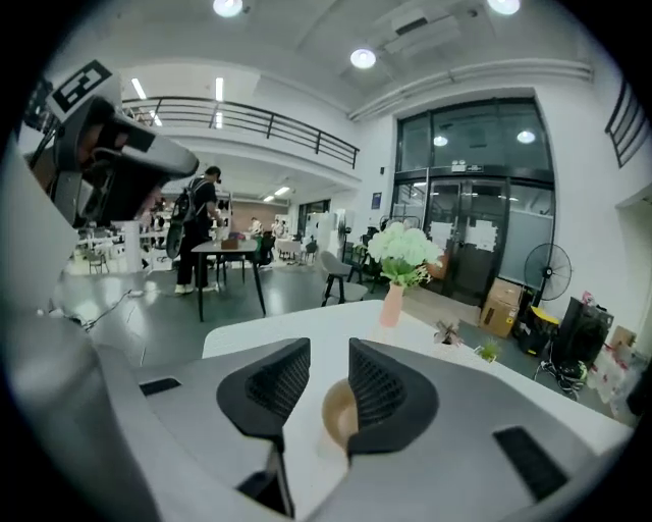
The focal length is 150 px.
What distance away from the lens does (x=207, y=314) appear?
1.478 metres

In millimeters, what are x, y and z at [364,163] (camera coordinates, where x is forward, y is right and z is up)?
(4251, 1046, 3134)

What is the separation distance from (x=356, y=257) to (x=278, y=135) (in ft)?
12.982

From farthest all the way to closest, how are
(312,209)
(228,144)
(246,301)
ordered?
(312,209) > (228,144) > (246,301)

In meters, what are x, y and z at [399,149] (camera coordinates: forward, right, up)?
(3.589, 1.970, 3.279)

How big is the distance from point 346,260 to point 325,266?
3.332m

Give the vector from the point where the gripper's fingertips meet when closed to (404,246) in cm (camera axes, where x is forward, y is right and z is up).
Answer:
(21.3, 17.0, 9.4)

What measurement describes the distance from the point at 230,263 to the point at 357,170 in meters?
4.597

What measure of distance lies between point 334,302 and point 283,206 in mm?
5805

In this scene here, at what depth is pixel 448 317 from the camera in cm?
207.8

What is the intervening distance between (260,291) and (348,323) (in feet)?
4.777

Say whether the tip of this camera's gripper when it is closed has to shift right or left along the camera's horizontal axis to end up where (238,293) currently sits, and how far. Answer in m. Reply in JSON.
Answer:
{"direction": "left", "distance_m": 1.389}

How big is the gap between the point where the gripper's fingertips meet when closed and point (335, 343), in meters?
0.278

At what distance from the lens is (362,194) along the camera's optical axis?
4.418m

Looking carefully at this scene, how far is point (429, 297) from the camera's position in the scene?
286.5 cm

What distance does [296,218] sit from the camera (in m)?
6.459

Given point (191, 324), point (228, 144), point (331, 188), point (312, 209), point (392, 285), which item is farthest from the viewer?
point (312, 209)

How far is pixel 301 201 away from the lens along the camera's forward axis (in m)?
6.118

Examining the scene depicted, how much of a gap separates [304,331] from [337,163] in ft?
14.854

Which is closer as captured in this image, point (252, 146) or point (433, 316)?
point (433, 316)

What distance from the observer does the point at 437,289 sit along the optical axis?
10.205 ft

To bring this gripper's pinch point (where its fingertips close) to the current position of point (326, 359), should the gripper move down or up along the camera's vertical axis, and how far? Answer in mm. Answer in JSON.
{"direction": "down", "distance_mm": 145}

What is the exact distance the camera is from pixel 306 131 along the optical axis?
3325 millimetres

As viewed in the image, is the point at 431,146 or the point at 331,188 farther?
the point at 331,188

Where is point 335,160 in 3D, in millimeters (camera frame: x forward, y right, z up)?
(4055, 155, 3063)

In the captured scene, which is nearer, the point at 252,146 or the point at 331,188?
the point at 252,146

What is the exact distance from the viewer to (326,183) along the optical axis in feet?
14.147
